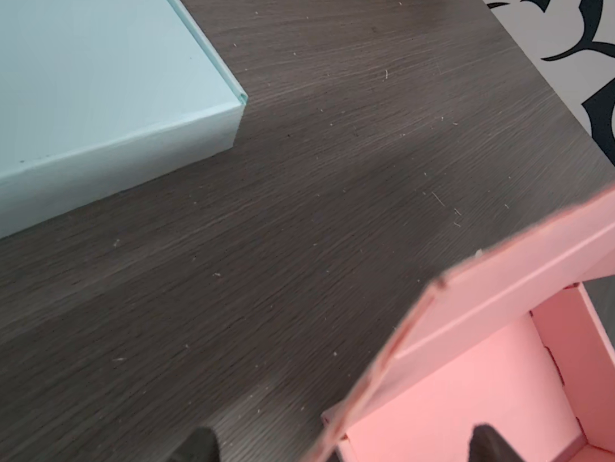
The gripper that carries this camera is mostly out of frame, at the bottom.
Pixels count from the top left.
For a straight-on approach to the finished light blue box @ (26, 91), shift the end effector 13.9cm to the left and 6.4cm up.
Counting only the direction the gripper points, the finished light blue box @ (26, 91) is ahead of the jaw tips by 12.0cm.
